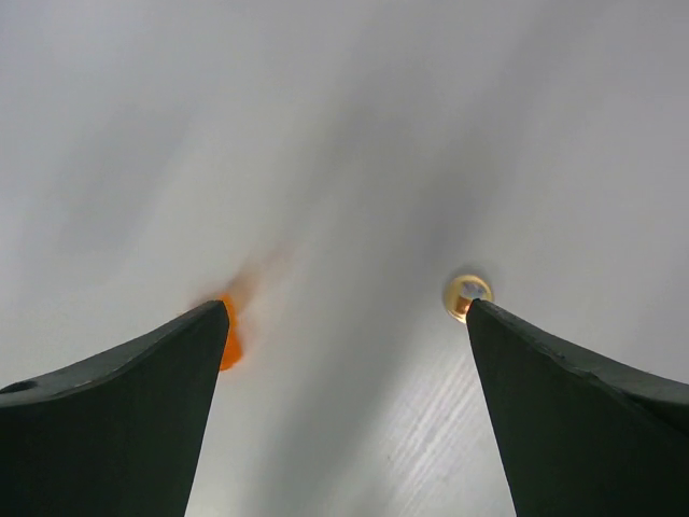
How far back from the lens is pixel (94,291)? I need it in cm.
Pixel (94,291) sits about 40.6 centimetres away.
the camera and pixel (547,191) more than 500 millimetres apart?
no
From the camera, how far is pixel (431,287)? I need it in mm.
Depth: 349 millimetres.
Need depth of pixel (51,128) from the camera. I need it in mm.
Roughly 420 millimetres from the viewpoint.
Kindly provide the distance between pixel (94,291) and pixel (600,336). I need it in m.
Close to 0.452 metres.
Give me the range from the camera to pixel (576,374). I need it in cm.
8.2 centimetres, roughly.
